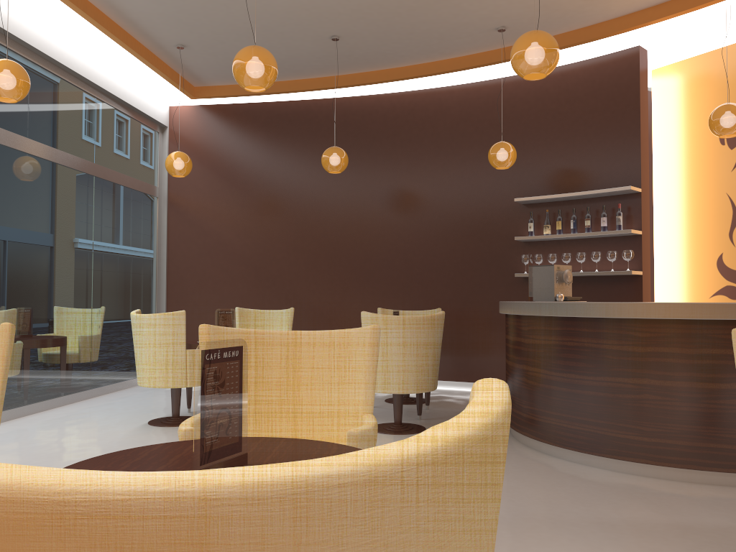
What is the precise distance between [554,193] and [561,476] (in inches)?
160

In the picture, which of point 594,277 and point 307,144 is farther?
point 307,144

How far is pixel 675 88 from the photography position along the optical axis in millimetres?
7211

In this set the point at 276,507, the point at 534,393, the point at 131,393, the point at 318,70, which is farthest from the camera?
the point at 318,70

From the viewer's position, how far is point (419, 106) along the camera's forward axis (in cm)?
817

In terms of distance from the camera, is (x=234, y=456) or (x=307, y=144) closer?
(x=234, y=456)

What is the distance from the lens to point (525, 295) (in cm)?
748

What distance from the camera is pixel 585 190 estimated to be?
7.10 meters

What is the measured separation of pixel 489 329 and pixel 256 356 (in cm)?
541

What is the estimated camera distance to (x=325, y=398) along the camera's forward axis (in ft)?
8.61

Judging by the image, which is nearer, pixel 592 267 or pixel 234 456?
pixel 234 456

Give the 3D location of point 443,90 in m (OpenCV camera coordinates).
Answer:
(0.95, -2.34, 8.06)

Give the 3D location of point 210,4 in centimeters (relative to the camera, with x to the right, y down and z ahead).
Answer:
(-154, -266, 625)

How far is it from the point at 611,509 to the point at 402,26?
522 centimetres

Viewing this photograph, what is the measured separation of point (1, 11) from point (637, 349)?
19.3 ft

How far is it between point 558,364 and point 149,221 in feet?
19.7

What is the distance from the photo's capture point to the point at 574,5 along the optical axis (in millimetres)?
6254

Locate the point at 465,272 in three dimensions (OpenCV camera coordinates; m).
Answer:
(1.20, -0.04, 7.86)

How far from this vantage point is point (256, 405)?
2.63m

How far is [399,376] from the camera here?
16.9 ft

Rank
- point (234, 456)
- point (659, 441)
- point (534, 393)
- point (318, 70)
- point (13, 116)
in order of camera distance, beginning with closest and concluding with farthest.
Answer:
point (234, 456) < point (659, 441) < point (534, 393) < point (13, 116) < point (318, 70)

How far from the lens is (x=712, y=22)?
6.35 metres

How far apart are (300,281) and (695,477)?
5592mm
